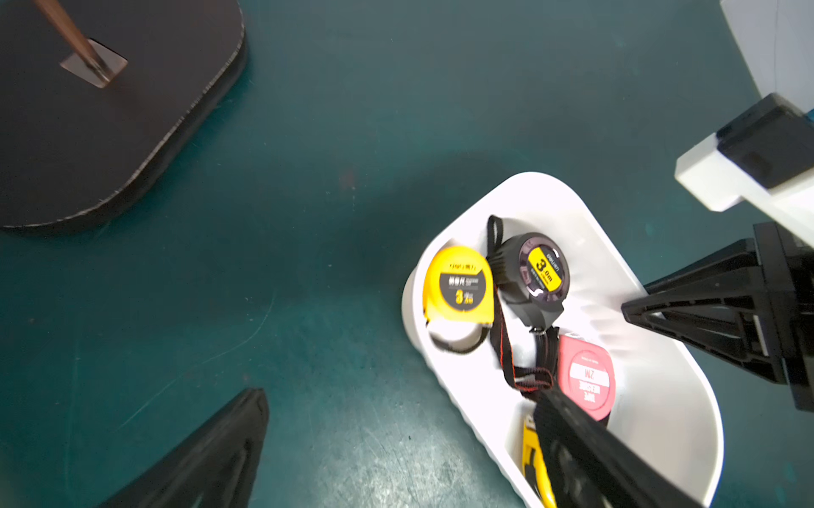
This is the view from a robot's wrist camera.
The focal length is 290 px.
Input: To have my jaws aim straight at the overexposed storage box @ (546, 180), which way in my camera view: up or down?
Output: Up
Input: How far past the fingertips, in the pointing direction, is the overexposed storage box @ (546, 180)? Say it as you would aloud.
Output: Fourteen centimetres
Input: Where is the overexposed storage box @ (546, 180) left-right relative to the gripper fingers, and how far? Say it as you would aloud.
Output: Ten centimetres to the right
